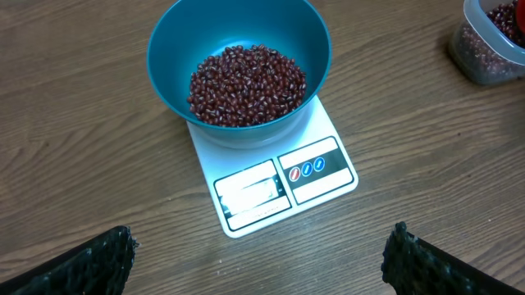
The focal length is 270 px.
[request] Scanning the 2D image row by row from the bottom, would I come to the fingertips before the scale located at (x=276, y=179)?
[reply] Yes.
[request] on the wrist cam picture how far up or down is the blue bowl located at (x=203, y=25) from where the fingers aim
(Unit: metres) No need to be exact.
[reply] Up 0.06 meters.
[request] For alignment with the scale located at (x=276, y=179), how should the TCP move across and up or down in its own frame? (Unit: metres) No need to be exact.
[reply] Right 0.01 meters and down 0.08 meters.
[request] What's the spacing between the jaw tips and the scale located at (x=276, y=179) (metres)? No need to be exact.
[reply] ~0.19 meters.
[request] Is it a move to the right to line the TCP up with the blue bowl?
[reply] No.
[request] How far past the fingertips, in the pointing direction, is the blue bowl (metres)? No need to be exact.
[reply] ~0.25 meters.
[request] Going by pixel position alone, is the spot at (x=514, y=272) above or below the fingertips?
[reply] Below.
